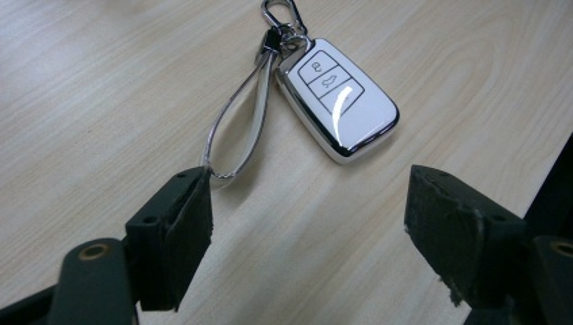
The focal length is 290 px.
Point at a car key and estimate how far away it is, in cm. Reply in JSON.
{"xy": [346, 111], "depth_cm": 13.8}
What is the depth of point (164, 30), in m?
0.183
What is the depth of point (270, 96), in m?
0.161
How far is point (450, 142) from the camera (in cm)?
15.0
